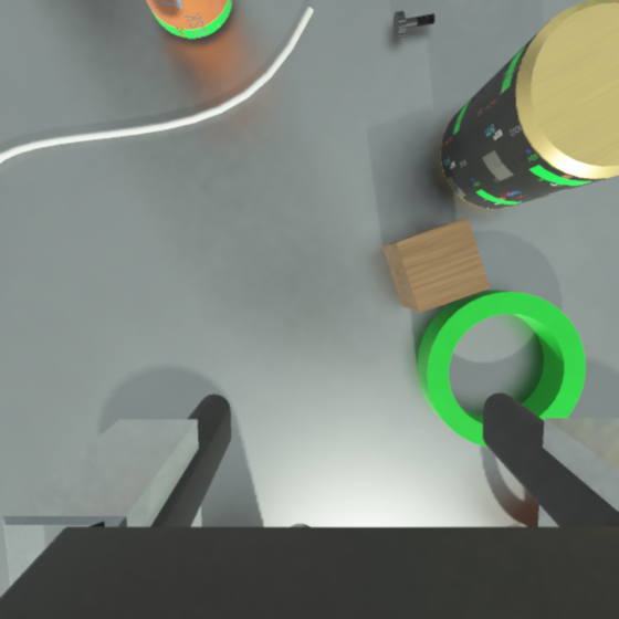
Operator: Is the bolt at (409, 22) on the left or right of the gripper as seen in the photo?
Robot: right
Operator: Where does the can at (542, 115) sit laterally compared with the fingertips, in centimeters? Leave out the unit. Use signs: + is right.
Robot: 8.0
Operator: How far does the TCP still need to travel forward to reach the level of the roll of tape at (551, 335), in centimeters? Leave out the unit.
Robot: 12.8
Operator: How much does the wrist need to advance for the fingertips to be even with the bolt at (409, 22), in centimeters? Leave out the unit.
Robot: 14.0
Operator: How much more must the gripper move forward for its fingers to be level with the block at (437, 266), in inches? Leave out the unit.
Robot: 4.0
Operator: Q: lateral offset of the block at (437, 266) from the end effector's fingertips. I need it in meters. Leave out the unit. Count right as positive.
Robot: 0.056
